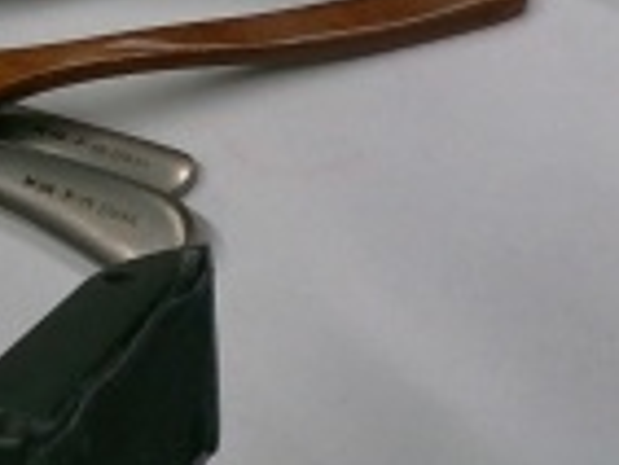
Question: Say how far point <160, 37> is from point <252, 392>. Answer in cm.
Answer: Approximately 8.2cm.

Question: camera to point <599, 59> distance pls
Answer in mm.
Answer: I'd estimate 188mm.

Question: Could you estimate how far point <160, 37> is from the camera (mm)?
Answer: About 202mm.

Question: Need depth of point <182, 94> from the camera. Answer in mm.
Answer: About 211mm.

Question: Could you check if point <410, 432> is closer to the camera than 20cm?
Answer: Yes.

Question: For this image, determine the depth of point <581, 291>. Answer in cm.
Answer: 15.3cm.

